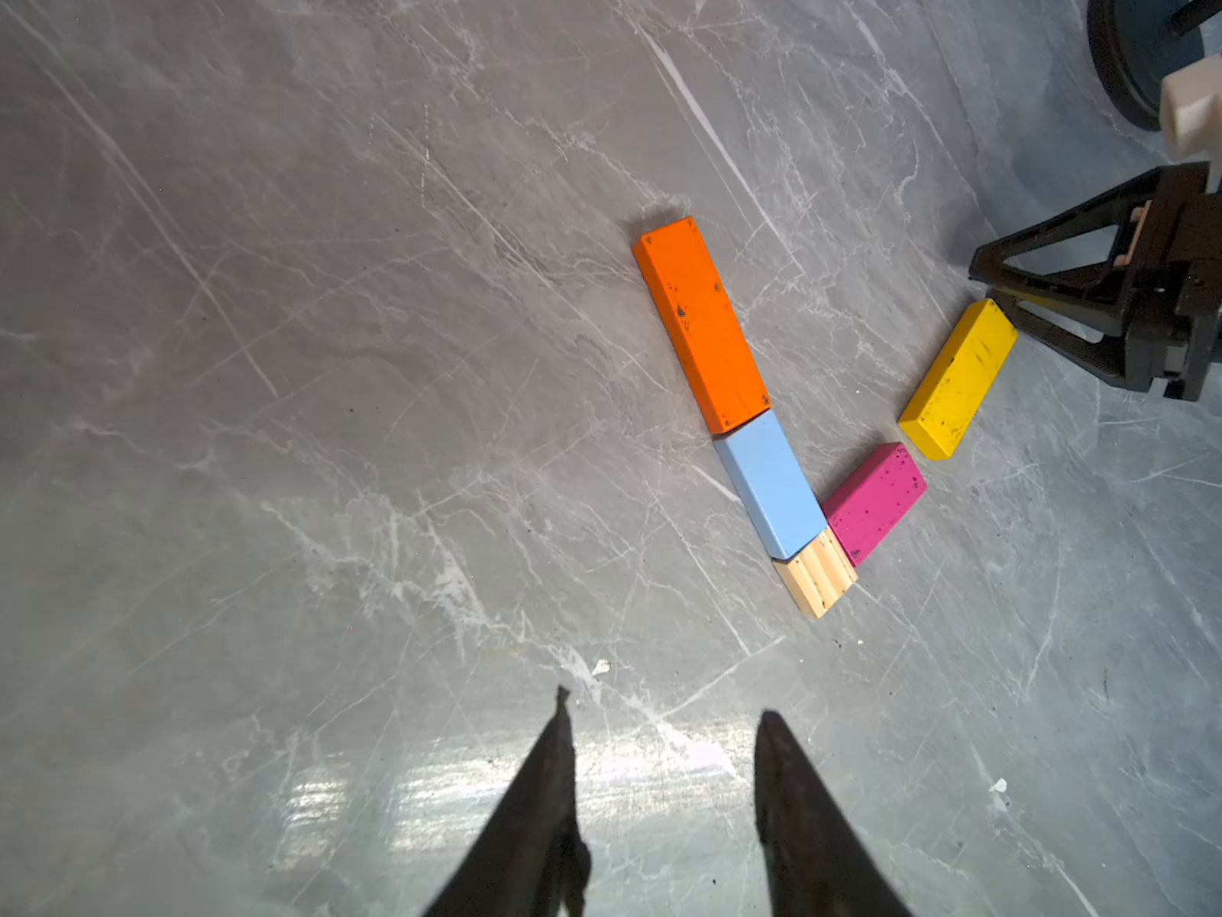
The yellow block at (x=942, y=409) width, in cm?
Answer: 3.5
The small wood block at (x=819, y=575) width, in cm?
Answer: 3.3
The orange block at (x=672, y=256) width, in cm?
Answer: 3.2
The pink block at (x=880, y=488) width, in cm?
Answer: 3.3
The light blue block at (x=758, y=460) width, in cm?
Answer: 3.2
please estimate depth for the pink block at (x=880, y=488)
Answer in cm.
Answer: 25.8
